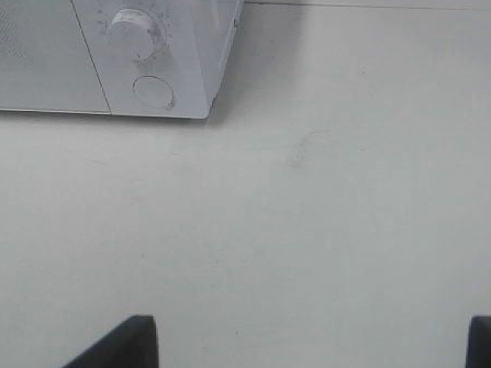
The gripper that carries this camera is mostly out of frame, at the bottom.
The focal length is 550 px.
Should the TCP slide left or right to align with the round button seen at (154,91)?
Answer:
left
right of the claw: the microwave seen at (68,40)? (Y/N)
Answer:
N
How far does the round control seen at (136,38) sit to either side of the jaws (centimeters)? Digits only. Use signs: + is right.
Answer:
-13.4
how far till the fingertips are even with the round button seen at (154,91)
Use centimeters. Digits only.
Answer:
40.6
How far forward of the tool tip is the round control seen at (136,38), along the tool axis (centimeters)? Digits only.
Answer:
36.1
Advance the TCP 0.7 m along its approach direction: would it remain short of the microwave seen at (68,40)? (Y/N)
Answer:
N
